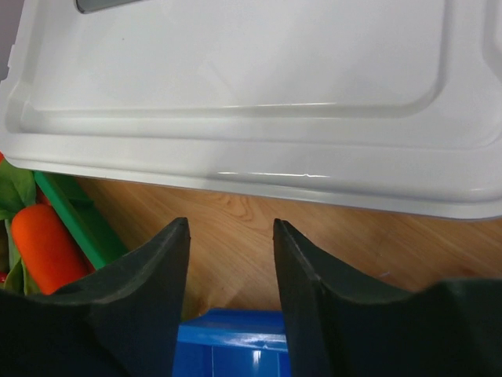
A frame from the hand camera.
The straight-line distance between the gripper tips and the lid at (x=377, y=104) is 8 centimetres.
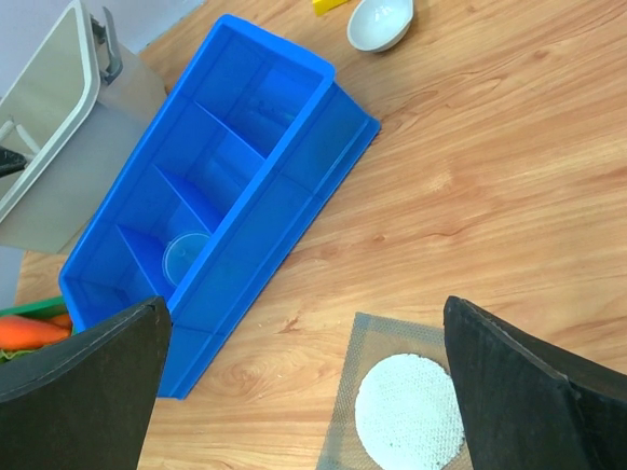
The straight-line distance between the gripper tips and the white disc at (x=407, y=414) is 22 centimetres.
